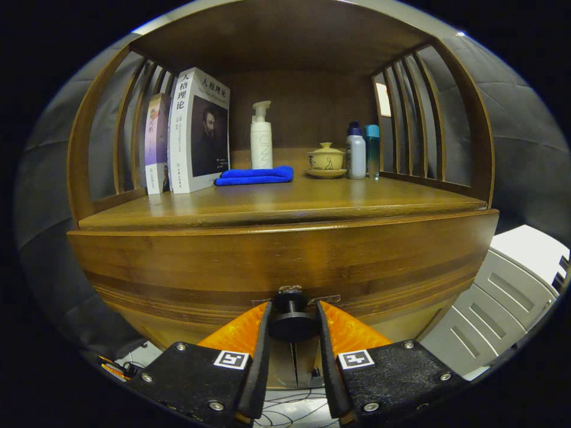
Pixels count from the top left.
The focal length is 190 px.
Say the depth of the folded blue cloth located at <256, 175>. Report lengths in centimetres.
33.7
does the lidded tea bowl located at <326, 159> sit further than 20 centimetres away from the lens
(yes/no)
Yes.
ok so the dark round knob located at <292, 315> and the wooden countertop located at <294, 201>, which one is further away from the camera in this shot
wooden countertop
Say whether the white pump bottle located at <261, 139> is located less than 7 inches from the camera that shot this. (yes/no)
No.
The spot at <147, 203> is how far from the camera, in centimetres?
22.4
